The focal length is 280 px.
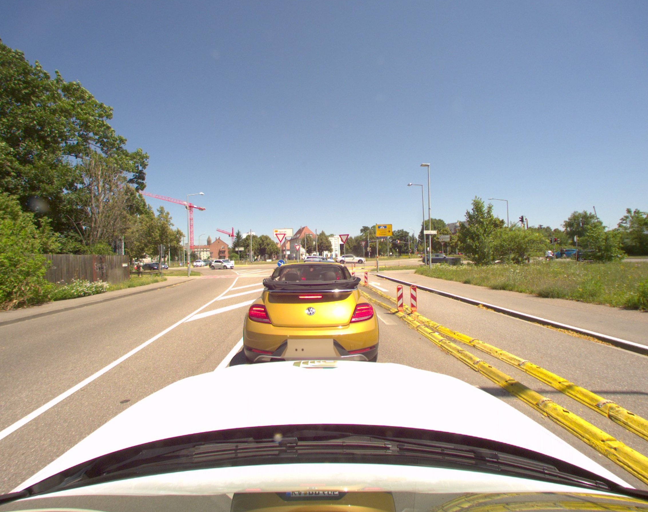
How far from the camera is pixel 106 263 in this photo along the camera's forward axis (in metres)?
15.7

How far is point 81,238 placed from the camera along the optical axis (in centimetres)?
1762

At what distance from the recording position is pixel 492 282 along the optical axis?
1126 cm

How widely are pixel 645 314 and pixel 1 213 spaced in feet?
66.1

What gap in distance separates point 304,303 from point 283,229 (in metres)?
22.5

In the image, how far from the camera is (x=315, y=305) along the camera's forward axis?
3.44 metres

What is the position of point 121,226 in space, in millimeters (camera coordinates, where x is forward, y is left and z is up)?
(17286, 13125, 1887)

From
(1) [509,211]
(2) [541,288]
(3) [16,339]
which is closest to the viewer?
(3) [16,339]

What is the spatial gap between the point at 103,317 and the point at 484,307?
11211 mm

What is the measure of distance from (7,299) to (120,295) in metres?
3.76

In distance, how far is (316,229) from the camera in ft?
251

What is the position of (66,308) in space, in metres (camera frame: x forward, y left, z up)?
(9.57, 9.28, -1.86)

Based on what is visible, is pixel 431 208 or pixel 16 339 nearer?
pixel 16 339

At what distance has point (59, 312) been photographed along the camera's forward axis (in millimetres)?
9221

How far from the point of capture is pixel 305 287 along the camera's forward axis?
3.79 meters

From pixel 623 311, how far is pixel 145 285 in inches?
879

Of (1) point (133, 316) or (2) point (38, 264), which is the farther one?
(2) point (38, 264)

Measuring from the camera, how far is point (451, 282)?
46.0 ft

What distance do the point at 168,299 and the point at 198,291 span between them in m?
2.52

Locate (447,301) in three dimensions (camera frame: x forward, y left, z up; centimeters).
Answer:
(926, -400, -148)

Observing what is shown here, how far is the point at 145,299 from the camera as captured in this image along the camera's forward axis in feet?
38.8

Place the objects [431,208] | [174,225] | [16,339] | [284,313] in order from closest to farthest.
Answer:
[284,313], [16,339], [431,208], [174,225]

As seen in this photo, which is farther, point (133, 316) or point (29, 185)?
point (29, 185)
